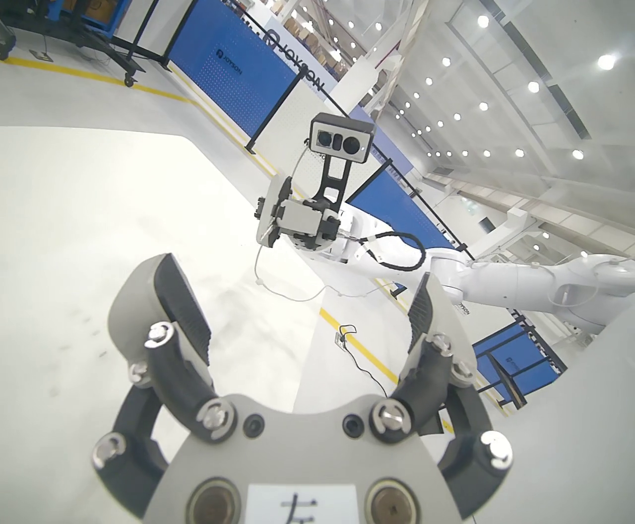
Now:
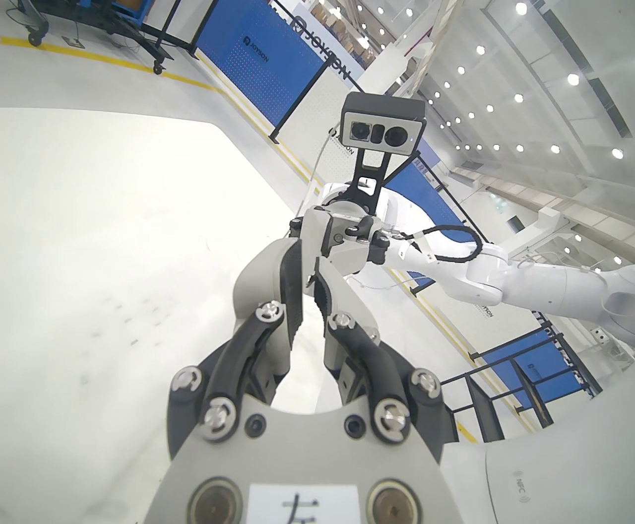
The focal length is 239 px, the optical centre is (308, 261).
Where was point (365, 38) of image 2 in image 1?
[337, 51]
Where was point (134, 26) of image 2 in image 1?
[104, 38]
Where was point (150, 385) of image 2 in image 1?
[120, 395]
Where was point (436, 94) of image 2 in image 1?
[407, 104]
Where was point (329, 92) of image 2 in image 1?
[303, 103]
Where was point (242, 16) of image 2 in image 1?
[215, 30]
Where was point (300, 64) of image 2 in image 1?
[274, 76]
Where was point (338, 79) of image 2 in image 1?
[311, 91]
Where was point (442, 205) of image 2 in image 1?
[416, 210]
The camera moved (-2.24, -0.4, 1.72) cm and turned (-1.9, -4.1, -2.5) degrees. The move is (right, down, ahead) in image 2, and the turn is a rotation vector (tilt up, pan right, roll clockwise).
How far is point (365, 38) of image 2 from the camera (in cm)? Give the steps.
In image 1: (337, 51)
Lens distortion: too large to triangulate
Estimated depth ≈ 497.9 cm
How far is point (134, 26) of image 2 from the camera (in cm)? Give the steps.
In image 1: (104, 38)
Lens distortion: too large to triangulate
Estimated depth ≈ 185.3 cm
